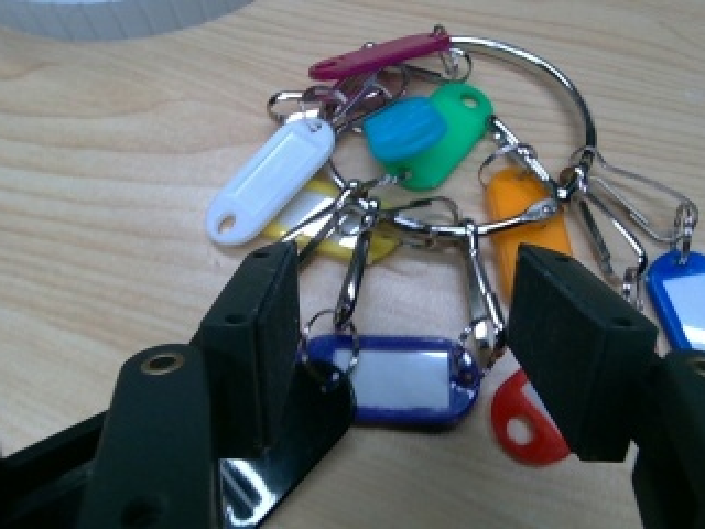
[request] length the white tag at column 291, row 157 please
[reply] 4.8 cm
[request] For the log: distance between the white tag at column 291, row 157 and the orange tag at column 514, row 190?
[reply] 6.7 cm
